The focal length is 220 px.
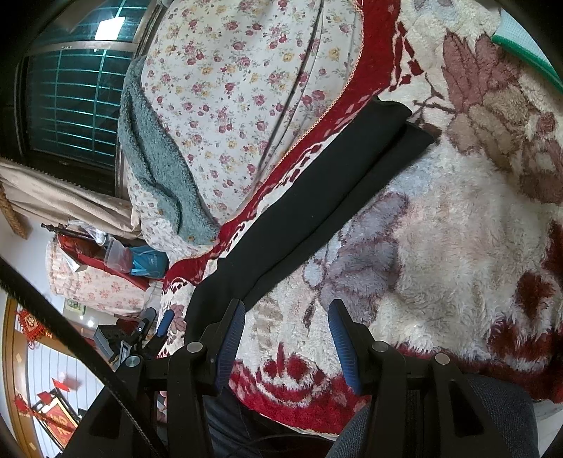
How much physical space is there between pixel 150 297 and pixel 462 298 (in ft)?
6.417

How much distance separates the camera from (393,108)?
14.2 cm

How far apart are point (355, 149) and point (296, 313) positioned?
17.2 cm

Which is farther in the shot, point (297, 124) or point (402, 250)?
point (297, 124)

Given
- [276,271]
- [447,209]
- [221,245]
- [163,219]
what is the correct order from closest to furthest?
[447,209], [276,271], [221,245], [163,219]

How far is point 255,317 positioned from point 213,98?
1.695 ft

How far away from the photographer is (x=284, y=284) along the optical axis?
25.0 centimetres

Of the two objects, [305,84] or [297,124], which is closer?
[305,84]

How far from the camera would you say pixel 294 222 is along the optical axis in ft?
0.811

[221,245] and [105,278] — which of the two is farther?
[105,278]

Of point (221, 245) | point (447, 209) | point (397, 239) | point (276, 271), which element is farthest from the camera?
point (221, 245)

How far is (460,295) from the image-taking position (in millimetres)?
91

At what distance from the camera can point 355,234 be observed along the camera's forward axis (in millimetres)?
178

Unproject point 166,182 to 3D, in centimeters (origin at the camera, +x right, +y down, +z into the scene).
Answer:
(-41.2, -23.8, 66.0)

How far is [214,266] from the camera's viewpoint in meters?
0.587

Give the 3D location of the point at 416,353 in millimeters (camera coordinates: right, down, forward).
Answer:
(79, 62, 102)

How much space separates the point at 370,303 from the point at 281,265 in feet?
0.418

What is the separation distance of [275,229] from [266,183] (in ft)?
0.767

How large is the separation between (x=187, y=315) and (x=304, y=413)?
0.459 meters

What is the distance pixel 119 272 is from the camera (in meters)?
1.048

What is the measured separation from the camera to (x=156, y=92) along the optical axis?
42.2cm

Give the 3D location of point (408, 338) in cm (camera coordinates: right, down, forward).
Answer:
(7.7, 5.4, 11.0)

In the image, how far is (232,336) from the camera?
0.095 metres
